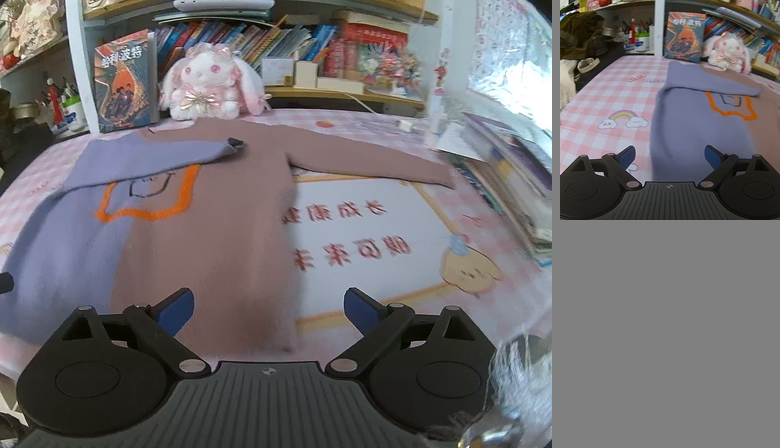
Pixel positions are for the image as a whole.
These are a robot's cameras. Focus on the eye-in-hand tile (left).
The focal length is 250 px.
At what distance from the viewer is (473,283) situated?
207mm

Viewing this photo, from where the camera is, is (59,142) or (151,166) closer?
(151,166)

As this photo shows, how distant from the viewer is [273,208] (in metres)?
0.275

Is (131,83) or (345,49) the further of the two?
(345,49)

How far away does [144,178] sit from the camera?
1.080 ft

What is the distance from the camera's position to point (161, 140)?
421 mm

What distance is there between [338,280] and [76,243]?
11.21 inches

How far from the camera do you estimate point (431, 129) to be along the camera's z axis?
0.429 m

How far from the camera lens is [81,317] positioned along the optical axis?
0.228ft

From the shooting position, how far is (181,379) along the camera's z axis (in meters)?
0.052

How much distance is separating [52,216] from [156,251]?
211 mm

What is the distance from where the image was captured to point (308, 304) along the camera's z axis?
0.668 feet

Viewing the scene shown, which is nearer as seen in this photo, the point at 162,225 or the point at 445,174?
the point at 162,225

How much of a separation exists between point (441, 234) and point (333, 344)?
200mm

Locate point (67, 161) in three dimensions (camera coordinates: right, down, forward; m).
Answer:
(-0.433, -0.147, 0.421)

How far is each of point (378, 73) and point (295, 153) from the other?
1.448 ft

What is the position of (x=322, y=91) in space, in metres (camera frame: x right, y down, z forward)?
(0.141, -0.348, 0.569)

